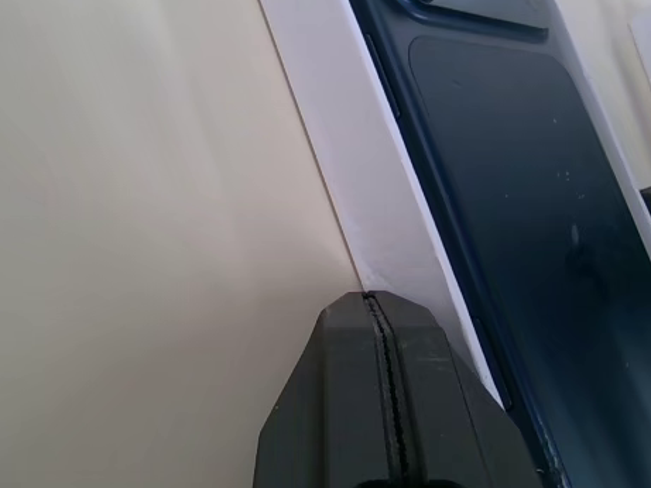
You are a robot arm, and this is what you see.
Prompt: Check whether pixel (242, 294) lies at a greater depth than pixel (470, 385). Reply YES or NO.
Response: YES

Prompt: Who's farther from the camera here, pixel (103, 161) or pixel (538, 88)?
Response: Pixel (538, 88), it's more distant.

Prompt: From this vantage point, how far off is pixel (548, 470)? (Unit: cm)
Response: About 9.0 centimetres from the camera.

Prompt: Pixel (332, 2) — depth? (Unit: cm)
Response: It's about 10.1 centimetres away.

